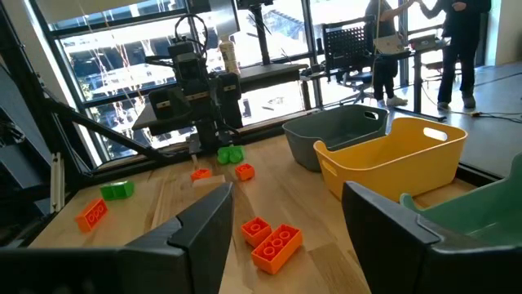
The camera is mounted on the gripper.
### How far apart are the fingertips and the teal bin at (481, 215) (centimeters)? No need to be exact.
32 centimeters

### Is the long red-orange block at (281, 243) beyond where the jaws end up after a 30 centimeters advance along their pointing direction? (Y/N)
N

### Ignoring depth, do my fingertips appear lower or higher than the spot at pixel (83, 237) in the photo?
higher

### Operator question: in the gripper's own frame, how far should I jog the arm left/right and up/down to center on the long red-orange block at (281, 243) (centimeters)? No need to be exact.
right by 1 centimeter / down by 17 centimeters

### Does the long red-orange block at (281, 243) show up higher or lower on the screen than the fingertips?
lower

